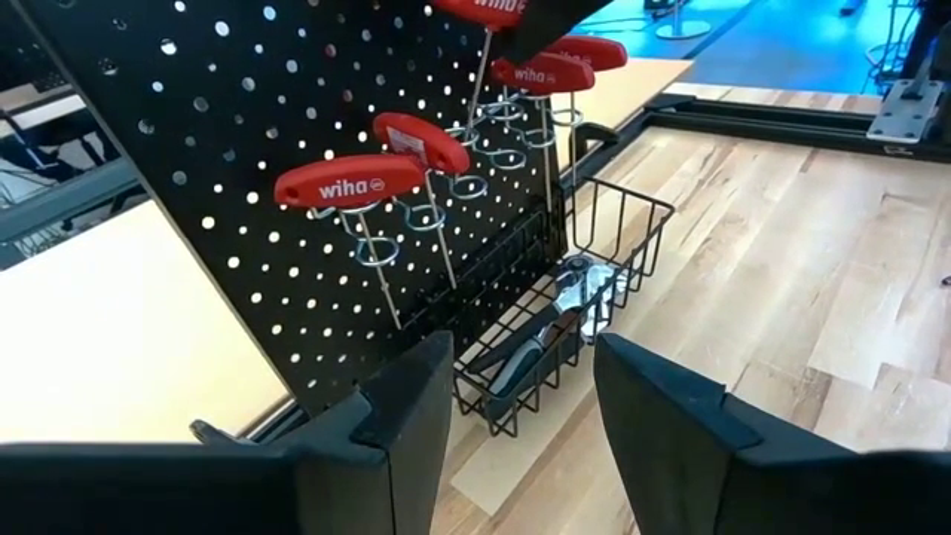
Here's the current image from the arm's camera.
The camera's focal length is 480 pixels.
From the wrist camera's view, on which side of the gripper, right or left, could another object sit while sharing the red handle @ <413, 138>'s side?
left

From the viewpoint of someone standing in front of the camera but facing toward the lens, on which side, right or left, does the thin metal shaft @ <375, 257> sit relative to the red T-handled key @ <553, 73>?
right

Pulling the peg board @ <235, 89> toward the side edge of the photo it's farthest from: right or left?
right

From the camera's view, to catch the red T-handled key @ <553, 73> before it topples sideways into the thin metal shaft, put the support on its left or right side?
left

